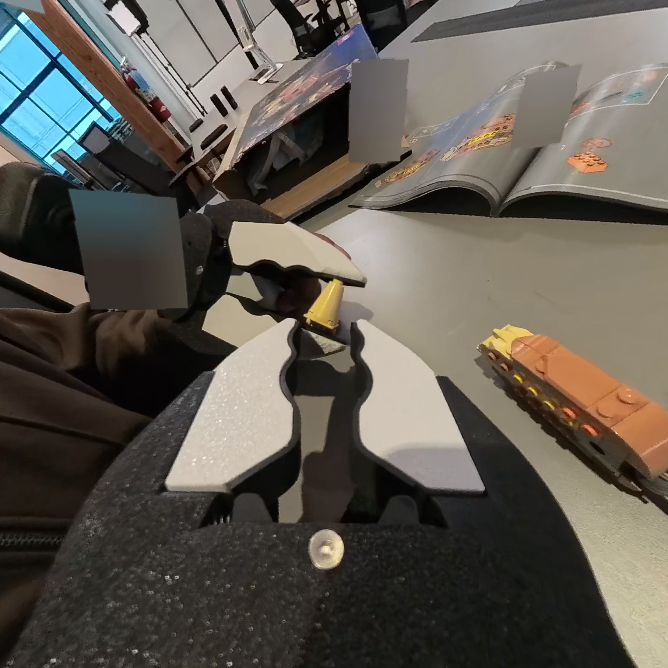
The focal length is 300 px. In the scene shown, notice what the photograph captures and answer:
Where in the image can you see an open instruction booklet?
[547, 156]

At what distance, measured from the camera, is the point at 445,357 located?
195 millimetres

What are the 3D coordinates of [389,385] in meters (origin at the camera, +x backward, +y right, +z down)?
(-0.091, 0.017, 0.016)

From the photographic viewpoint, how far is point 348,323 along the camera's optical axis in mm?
255

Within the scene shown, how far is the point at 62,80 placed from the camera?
3.829 m

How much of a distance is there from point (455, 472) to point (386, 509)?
0.019m

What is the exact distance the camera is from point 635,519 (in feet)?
0.389

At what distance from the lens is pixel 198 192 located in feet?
7.108

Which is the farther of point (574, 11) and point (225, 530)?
point (574, 11)

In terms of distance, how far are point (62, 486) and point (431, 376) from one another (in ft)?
0.751

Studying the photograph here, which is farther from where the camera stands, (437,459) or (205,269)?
(205,269)

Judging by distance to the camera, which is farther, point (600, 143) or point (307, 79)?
point (307, 79)

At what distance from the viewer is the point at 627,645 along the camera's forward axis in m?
0.103

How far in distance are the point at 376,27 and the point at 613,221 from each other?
2.603m

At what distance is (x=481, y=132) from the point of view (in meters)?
0.248

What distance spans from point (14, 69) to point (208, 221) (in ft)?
19.697

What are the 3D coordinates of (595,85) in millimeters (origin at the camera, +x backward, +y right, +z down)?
(-238, 199, -189)

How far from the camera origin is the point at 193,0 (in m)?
4.334
